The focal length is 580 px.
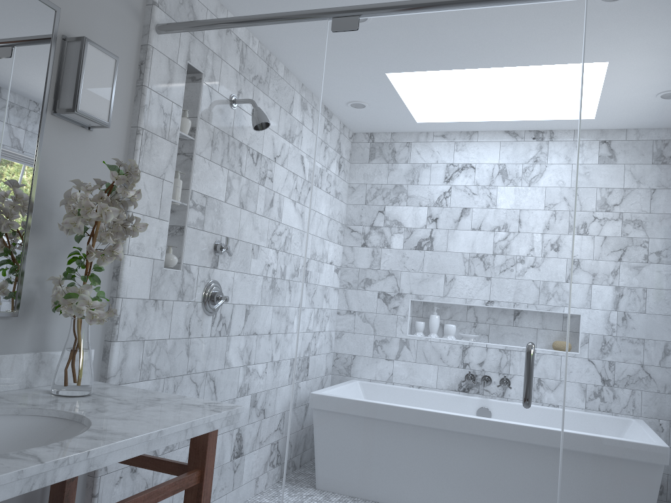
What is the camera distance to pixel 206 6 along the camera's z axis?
2.57 metres

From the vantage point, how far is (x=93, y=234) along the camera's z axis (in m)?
1.81

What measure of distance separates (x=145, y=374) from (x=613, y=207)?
4842 mm

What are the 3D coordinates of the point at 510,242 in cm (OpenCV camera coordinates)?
(183, -10, 609)

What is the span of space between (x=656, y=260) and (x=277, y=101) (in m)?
4.25

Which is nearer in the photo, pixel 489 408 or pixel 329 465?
pixel 329 465

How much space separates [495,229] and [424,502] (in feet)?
9.66

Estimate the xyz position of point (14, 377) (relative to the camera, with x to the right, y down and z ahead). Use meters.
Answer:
(-0.97, 0.38, 1.76)

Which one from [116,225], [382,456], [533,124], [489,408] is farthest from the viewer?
[533,124]

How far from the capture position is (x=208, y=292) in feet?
16.7

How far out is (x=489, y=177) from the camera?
649 centimetres

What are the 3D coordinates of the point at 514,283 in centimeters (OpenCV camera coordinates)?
(181, 33, 586)

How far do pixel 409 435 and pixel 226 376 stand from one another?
1.58 metres

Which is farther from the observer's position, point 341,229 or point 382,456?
point 341,229

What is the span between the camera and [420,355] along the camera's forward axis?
18.8 ft

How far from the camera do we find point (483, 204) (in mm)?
6357

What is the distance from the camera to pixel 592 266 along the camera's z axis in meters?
5.81

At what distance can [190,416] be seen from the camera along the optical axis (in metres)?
1.63

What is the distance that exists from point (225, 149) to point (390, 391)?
2902mm

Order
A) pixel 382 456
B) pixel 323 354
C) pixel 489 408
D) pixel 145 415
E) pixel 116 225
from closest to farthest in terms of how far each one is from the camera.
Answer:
pixel 145 415 → pixel 116 225 → pixel 382 456 → pixel 489 408 → pixel 323 354

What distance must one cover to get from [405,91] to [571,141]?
193 cm

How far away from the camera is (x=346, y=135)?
23.3ft
